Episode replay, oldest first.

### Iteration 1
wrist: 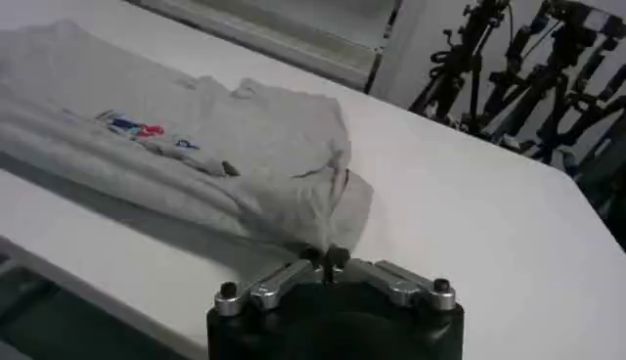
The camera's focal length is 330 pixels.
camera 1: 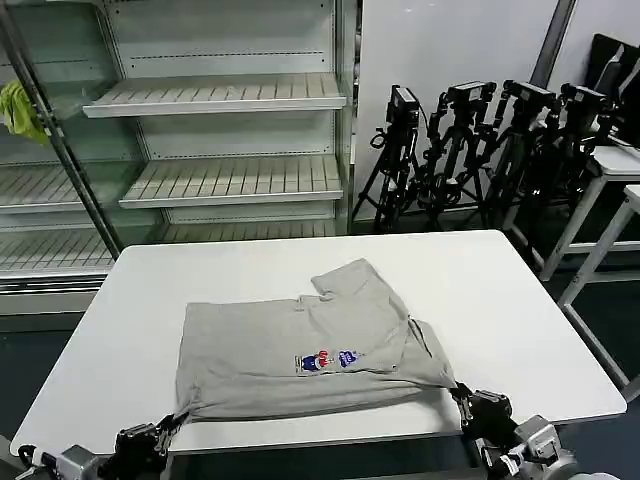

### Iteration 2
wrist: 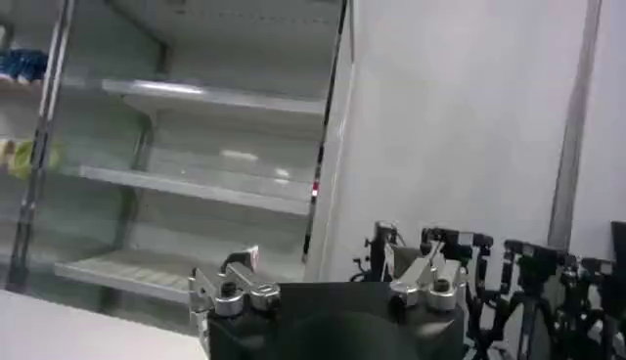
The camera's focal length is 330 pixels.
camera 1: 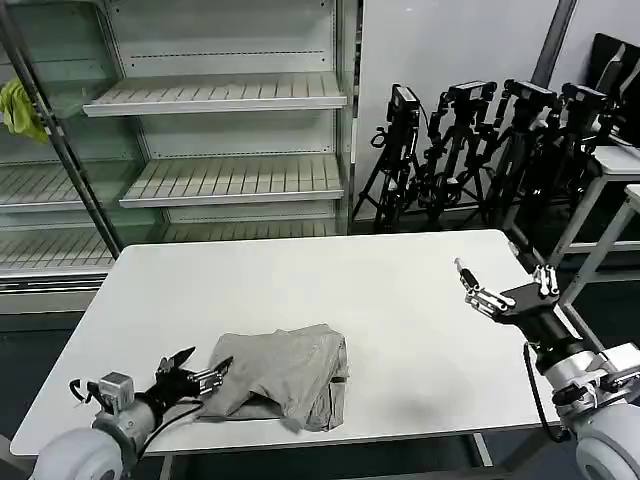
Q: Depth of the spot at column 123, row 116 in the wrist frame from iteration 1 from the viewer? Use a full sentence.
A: From where the picture was taken, the spot at column 123, row 116 in the wrist frame from iteration 1 is about 38.9 centimetres away.
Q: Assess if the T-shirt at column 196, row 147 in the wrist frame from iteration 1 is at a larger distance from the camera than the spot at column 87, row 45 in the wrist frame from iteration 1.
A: no
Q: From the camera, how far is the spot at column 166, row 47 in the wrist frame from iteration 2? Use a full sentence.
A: The spot at column 166, row 47 in the wrist frame from iteration 2 lies at roughly 159.0 centimetres from the camera.
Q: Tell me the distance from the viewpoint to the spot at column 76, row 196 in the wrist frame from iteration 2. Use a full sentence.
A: The spot at column 76, row 196 in the wrist frame from iteration 2 has a depth from the camera of 124.4 centimetres.
